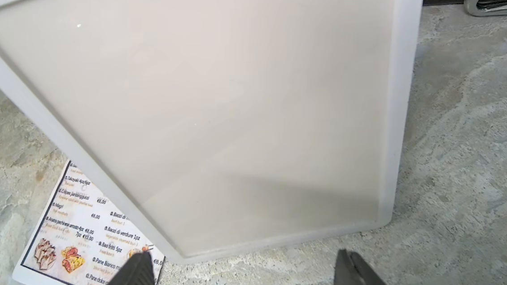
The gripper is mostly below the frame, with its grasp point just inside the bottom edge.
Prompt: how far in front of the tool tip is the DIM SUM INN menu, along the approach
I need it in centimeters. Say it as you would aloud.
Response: twelve centimetres

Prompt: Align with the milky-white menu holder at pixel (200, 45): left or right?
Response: left

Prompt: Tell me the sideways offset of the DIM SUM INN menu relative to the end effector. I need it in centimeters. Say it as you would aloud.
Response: left by fourteen centimetres

